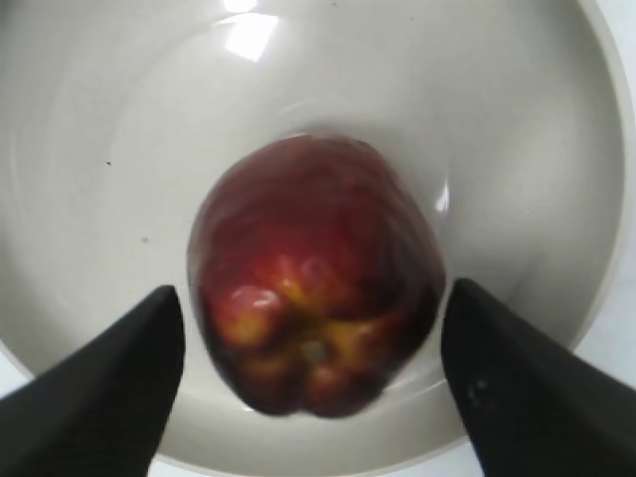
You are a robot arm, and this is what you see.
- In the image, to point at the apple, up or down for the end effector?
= up
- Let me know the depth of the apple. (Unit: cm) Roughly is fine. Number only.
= 9
